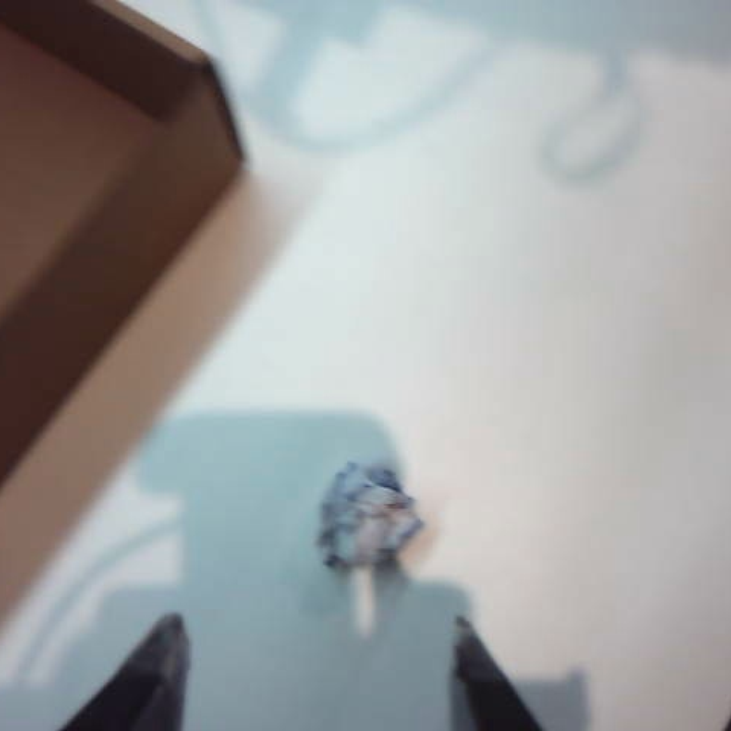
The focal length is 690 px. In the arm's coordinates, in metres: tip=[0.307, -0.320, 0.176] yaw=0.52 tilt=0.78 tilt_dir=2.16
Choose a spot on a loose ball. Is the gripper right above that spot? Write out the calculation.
Loose ball: pixel (369, 517)
Going straight down, the gripper lands at: (383, 593)
Gap right in the image ≈ -0.003 m
Gap up in the image ≈ 0.023 m
Image right, in the arm's axes = (cos(yaw), sin(yaw)) = (cos(0.52), sin(0.52)) = (0.868, 0.497)
Image up, in the arm's axes = (-sin(yaw), cos(yaw)) = (-0.497, 0.868)
Move = gap right × image right + gap up × image up = -0.003 × (0.868, 0.497) + 0.023 × (-0.497, 0.868) = (-0.014, 0.018) m
Target = tip + move = (0.307, -0.320) + (-0.014, 0.018) = (0.293, -0.302) m
Distance to move = √((-0.014)² + 0.018²) = 0.023 m
Lined up (within 0.02 m)? 0.023 ≥ 0.02, so no
